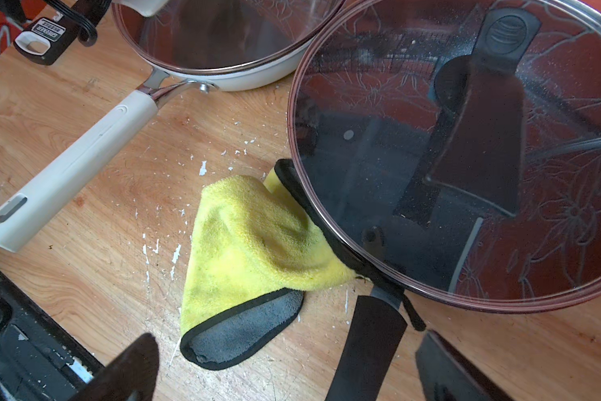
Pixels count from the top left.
The lateral move that lines the hand up with the pot lid seen at (484,115) is 107 mm right.
The horizontal offset in the image from the tool tip to the yellow cloth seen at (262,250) is 25 mm left.
Moving straight along its axis, the tool tip reaches the level of the pot lid seen at (484,115) after 91 mm.
To aim directly at the pot lid seen at (484,115), the end effector must shift, in its own camera frame, up.
The gripper's remaining advance to be level with the yellow cloth is 119 mm.
